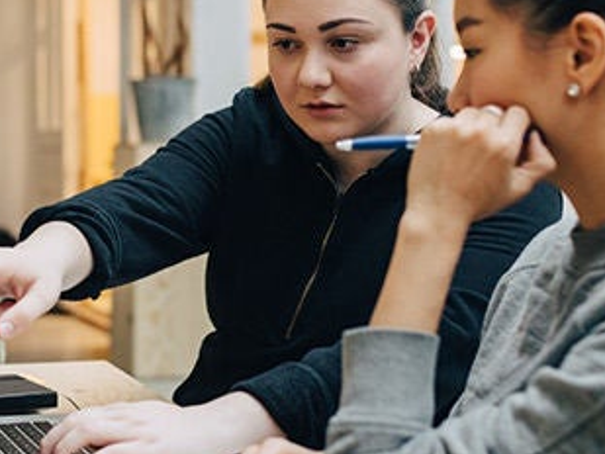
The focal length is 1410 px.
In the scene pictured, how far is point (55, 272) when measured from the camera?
1501 millimetres

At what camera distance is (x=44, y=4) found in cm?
964

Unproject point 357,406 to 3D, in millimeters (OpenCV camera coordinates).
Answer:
(41, 135, 1061)

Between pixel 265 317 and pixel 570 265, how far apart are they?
71 cm

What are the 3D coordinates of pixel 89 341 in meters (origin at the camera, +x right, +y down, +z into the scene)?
(-1.20, 0.65, 8.01)

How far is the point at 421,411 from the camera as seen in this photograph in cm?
106

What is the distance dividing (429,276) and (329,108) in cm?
58

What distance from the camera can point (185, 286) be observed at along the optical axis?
19.0ft

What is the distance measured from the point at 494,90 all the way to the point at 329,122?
542 mm

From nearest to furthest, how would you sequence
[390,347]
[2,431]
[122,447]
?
[390,347] → [122,447] → [2,431]

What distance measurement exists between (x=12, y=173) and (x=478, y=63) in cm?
915

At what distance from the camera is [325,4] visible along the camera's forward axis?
1619mm

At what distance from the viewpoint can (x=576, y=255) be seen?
113 cm

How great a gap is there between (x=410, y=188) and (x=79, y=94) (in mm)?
8499

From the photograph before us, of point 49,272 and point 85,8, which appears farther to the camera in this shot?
point 85,8

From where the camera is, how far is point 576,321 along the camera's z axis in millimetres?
1033

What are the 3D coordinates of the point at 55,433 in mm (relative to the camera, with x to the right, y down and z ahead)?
(-237, 199, 1367)

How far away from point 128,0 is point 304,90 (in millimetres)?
6727

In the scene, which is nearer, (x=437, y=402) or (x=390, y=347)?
(x=390, y=347)

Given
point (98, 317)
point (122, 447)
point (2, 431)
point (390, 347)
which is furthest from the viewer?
point (98, 317)

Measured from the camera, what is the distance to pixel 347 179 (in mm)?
1815

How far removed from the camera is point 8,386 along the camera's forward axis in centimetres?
182

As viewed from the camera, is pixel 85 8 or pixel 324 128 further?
pixel 85 8
